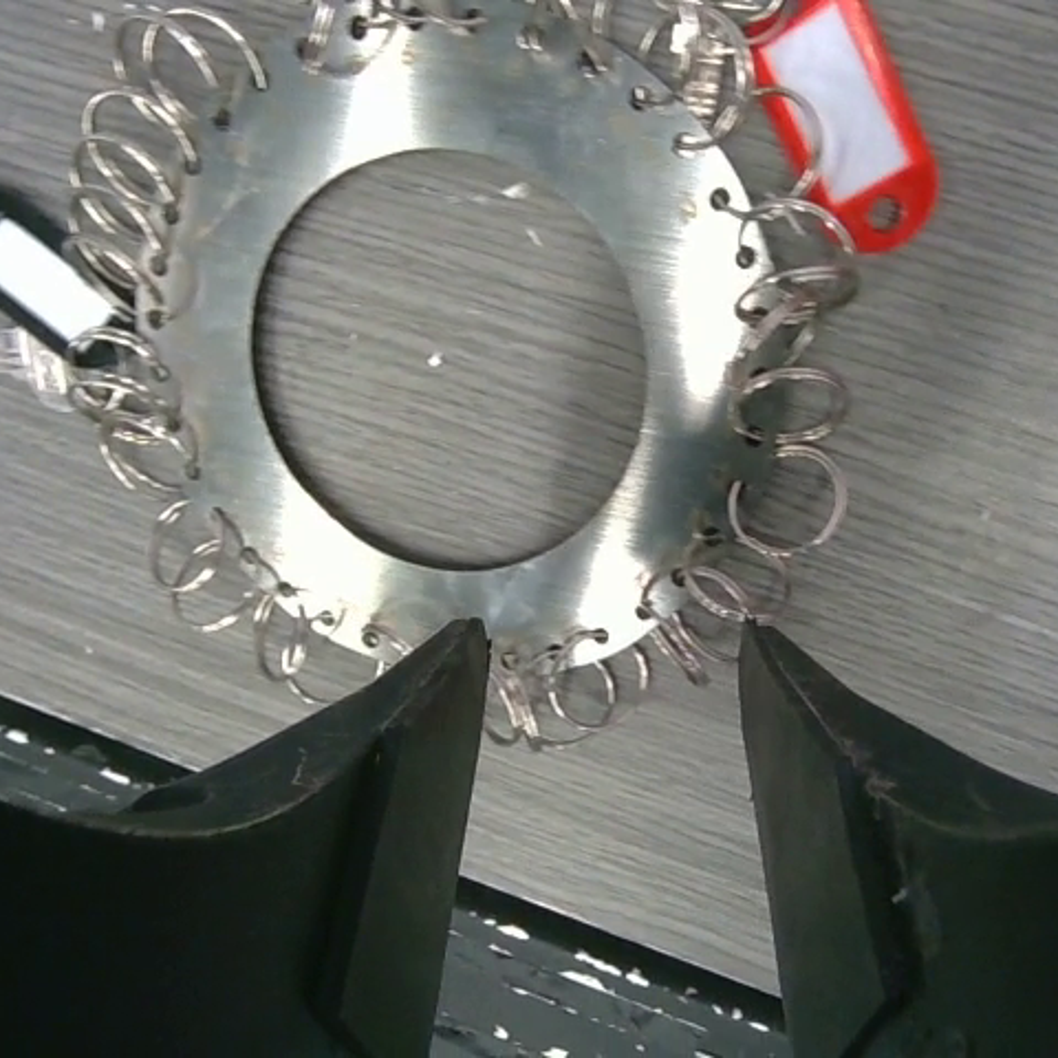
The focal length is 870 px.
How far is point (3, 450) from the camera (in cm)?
21.0
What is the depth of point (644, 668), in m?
0.195
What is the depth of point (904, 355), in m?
0.164
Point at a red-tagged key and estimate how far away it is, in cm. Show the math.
Pixel: (827, 56)
Endpoints: (787, 151), (906, 99)
Apparent size = sqrt((906 - 787)^2 + (151 - 99)^2) = 130 px
True size ≈ 2.2 cm
Depth = focal length * true size / apparent size = 870 * 2.2 / 130 = 14.7 cm
